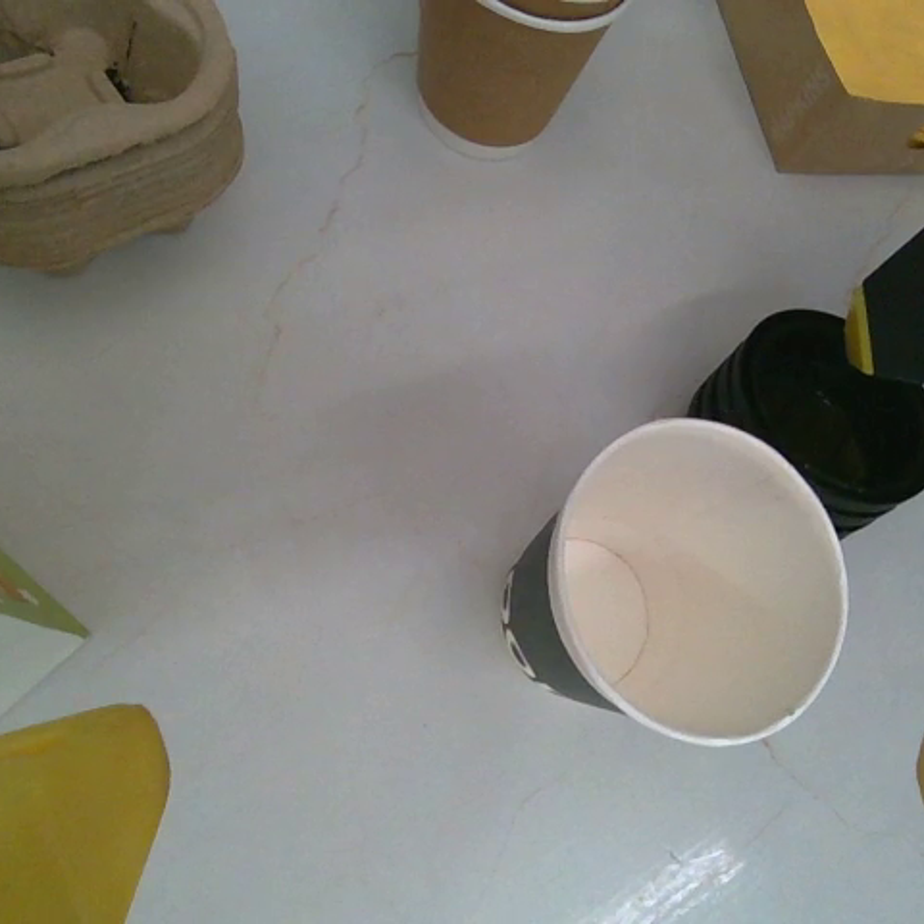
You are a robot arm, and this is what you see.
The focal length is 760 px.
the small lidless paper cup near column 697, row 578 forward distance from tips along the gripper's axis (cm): 16
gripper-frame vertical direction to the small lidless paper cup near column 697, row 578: down
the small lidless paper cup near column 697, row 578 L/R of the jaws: right
